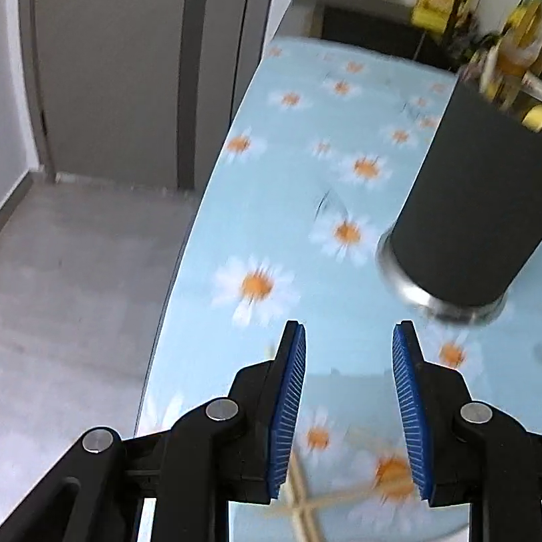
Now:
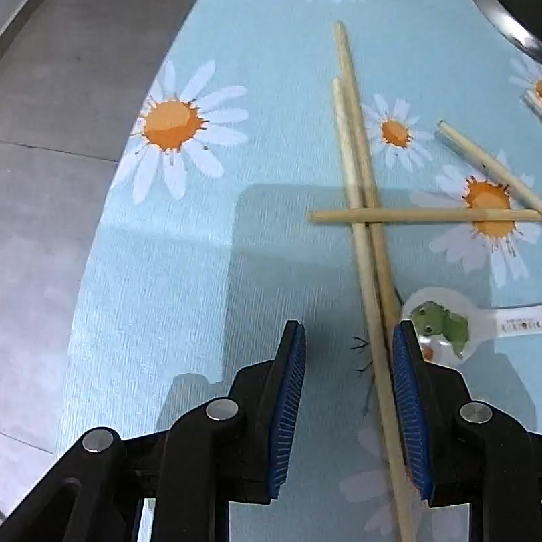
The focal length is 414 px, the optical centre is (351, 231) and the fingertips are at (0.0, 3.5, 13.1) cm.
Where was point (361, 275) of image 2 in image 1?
out of view
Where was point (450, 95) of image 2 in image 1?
[361, 393]
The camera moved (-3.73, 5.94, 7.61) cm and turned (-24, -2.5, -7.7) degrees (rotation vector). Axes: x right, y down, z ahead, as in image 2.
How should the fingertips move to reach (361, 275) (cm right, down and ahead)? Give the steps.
Same point in image 1: out of view, so can't triangulate
Estimated depth ≈ 14.2 cm
Right of the camera = (x - centre x) · depth / focal length = (361 - 351) · 14.2 / 414 = 0.3 cm
Down from the camera = (y - centre y) · depth / focal length = (275 - 231) · 14.2 / 414 = 1.5 cm
Offset = (right, down, depth) - fingertips = (0.3, 1.5, 14.2) - (0.0, 3.5, 13.1) = (0.3, -2.0, 1.1) cm
Between the fingers? no
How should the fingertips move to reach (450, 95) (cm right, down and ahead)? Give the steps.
Same point in image 1: (361, 393)
Lens distortion: too large to triangulate
Estimated depth ≈ 18.9 cm
Right of the camera ≈ 4.8 cm
Down from the camera ≈ -6.6 cm
Offset = (right, down, depth) - fingertips = (4.8, -6.6, 18.9) - (0.0, 3.5, 13.1) = (4.8, -10.1, 5.8) cm
Between the fingers? no
